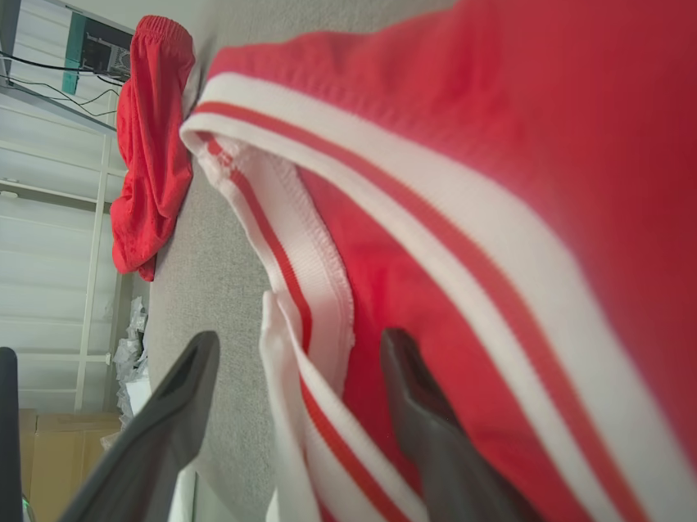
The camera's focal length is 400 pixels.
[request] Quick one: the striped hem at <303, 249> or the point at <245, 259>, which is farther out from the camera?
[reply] the point at <245, 259>
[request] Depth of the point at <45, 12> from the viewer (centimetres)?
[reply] 191.5 cm
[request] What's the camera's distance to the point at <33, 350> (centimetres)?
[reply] 201.4 cm
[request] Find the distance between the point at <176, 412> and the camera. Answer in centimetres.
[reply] 7.2 cm
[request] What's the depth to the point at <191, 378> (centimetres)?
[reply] 8.0 cm
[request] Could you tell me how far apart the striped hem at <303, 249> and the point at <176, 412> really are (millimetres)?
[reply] 57 mm
